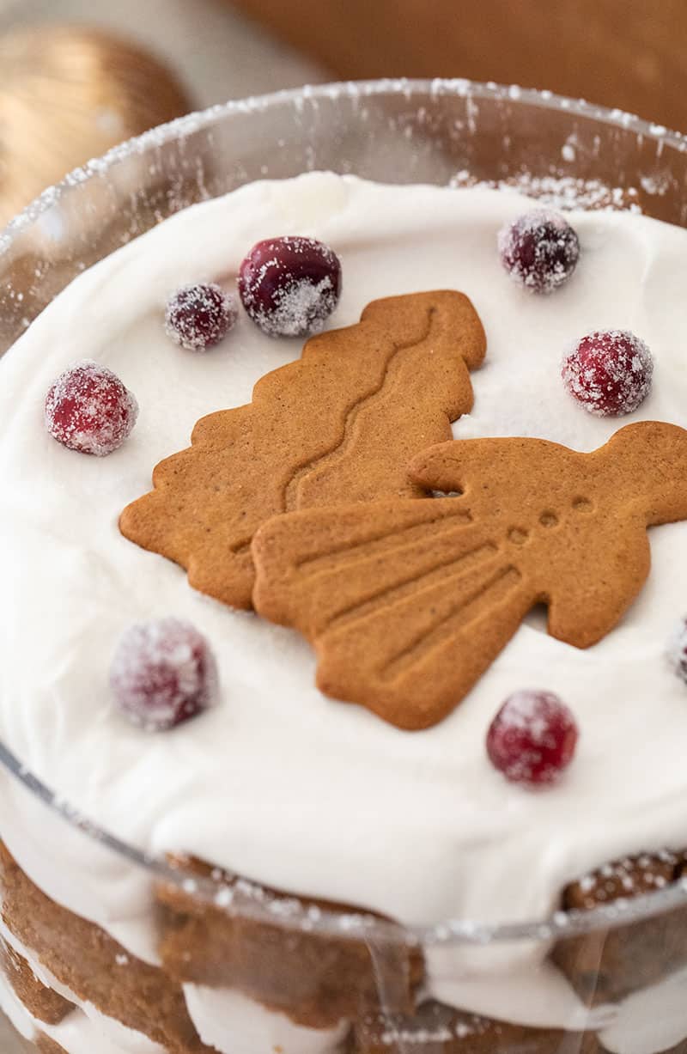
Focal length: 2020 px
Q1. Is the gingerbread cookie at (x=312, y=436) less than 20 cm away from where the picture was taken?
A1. no

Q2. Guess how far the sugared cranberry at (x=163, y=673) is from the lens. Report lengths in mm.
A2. 290 mm

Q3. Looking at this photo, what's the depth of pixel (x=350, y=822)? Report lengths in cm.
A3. 28.2 cm

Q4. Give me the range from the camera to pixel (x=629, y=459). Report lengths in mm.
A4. 329 mm

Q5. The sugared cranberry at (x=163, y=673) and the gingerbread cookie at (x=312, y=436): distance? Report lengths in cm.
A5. 5.9 cm

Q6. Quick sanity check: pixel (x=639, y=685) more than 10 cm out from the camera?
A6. yes

